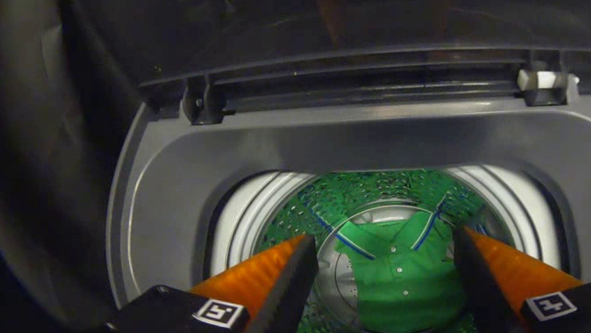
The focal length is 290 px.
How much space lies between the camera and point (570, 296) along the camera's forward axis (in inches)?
2.02

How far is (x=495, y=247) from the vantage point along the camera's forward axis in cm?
11.1

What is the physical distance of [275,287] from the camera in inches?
4.39

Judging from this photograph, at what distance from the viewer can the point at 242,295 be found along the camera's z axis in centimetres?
10.4

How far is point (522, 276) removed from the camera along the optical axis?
8.1 centimetres

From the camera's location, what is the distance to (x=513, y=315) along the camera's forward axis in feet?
0.205

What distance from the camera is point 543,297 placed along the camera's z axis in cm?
5.9
